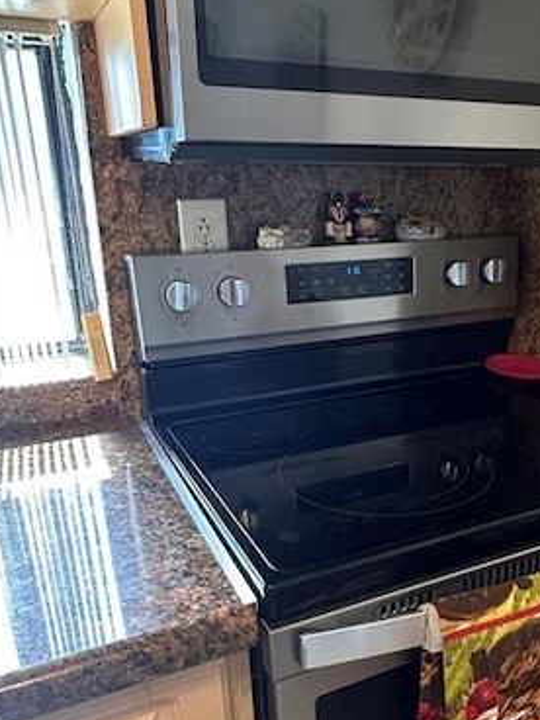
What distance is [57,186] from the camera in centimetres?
128

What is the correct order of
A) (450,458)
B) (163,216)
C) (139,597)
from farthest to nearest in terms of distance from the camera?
(163,216), (450,458), (139,597)

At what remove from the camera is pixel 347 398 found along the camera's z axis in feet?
4.37

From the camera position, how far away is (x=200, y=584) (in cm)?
74

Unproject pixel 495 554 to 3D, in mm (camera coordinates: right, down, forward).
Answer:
(273, 236, 791)

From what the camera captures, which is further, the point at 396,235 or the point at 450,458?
the point at 396,235

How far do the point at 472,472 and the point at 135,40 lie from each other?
70 cm

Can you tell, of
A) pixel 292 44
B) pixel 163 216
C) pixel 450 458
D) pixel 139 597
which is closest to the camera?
pixel 139 597

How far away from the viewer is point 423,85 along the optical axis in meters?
0.94

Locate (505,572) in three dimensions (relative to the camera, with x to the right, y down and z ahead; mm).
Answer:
(290, 262, 802)

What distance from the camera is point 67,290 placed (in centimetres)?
132

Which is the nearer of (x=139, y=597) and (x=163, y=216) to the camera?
(x=139, y=597)

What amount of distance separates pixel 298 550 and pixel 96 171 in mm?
730

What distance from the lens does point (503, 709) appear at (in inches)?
30.5

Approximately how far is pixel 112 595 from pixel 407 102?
2.31 feet

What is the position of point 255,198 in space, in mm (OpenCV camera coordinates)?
(-16, -278, 1284)

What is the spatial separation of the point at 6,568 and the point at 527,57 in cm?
95

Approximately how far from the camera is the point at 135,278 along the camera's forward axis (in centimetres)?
118

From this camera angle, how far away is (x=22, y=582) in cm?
77

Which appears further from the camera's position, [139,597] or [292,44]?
[292,44]

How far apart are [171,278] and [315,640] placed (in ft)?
2.22

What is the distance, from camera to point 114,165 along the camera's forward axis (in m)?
1.20

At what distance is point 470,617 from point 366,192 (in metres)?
0.87
